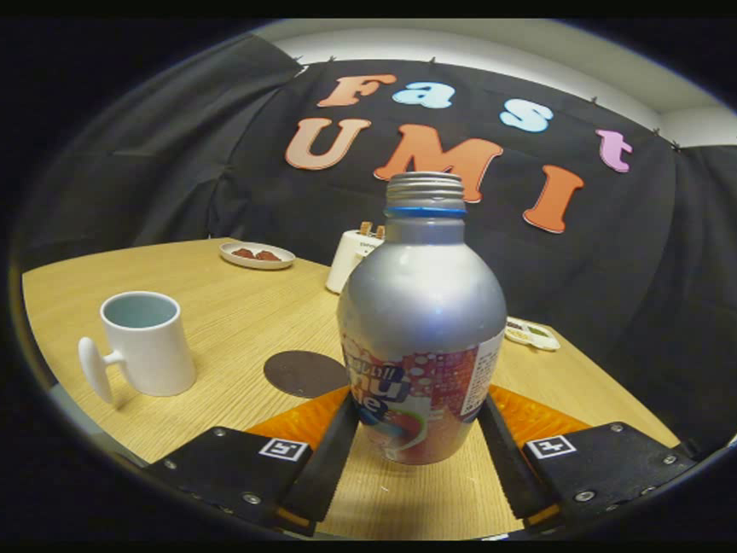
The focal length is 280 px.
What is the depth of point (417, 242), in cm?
9.6
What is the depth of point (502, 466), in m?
0.08
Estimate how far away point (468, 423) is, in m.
0.12
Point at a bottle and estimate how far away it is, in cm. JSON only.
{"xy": [422, 311], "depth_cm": 8.7}
